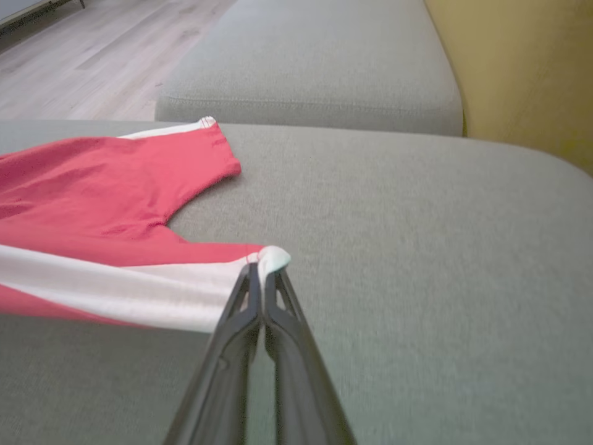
For this image, is the camera closer to the surface at (x=396, y=384) or not, when compared with the surface at (x=323, y=117)?
Answer: yes
Which is further off, the surface at (x=8, y=393) or the surface at (x=437, y=112)?
Answer: the surface at (x=437, y=112)
distance the surface at (x=143, y=63) and the surface at (x=8, y=393)
Use meters.
Answer: 1.717 meters
Quick one: how much further out is the surface at (x=143, y=63) than the surface at (x=400, y=83)? Use meters.
Answer: 0.963 meters
Report the depth value at the surface at (x=138, y=50). Use meters.
Answer: 1.628 meters
For the log: distance between the surface at (x=323, y=117) and the surface at (x=437, y=112)? Use meters.
Answer: 0.181 meters
